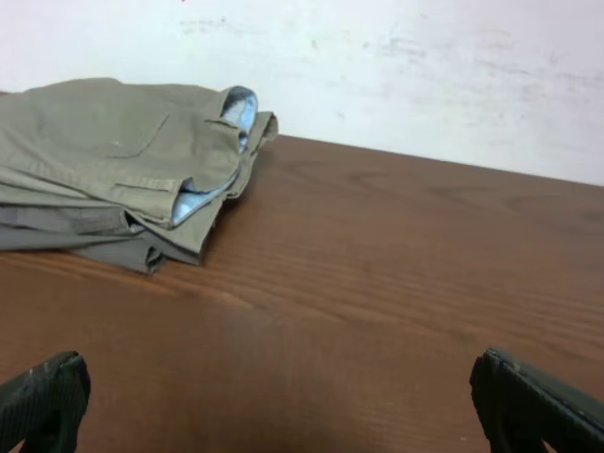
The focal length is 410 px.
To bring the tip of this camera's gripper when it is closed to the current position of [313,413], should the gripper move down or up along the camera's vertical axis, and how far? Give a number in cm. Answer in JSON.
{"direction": "down", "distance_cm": 8.4}

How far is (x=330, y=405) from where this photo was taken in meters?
0.264

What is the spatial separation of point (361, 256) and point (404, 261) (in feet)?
0.139

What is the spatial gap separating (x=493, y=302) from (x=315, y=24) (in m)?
0.394

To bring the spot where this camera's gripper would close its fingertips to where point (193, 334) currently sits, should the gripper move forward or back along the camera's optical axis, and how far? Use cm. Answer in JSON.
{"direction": "forward", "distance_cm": 19.7}

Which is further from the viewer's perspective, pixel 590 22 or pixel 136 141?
pixel 590 22

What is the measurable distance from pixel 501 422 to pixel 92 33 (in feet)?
2.122

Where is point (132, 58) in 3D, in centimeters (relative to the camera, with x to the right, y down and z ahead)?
(-23.9, -23.7, 56.2)

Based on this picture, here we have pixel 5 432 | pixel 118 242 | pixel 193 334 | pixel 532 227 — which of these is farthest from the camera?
pixel 532 227

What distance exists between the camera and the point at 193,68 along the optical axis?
566 mm

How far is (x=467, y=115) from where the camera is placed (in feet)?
1.901

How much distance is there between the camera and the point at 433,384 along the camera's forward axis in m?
0.291

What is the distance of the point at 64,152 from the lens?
0.352m

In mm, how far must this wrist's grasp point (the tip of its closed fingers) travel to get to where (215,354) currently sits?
202

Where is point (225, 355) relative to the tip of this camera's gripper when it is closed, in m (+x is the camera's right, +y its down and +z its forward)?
(-0.048, 0.056, 0.186)

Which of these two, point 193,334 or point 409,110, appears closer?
point 193,334

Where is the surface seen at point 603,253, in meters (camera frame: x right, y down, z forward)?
(0.338, 0.030, 0.472)

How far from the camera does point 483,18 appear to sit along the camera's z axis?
0.513 metres

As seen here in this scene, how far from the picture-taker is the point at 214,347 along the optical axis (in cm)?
28.6

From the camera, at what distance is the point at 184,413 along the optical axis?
9.57 inches

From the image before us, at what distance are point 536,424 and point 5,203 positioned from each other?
36.4cm

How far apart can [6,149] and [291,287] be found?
0.265 m

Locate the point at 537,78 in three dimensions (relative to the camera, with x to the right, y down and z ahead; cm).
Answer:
(30.9, -19.5, 54.8)

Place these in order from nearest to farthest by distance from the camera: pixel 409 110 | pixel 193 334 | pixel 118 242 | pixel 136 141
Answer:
pixel 193 334 → pixel 118 242 → pixel 136 141 → pixel 409 110

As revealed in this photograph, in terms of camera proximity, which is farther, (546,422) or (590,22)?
(590,22)

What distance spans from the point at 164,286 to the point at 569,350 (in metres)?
0.333

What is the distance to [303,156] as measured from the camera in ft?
1.841
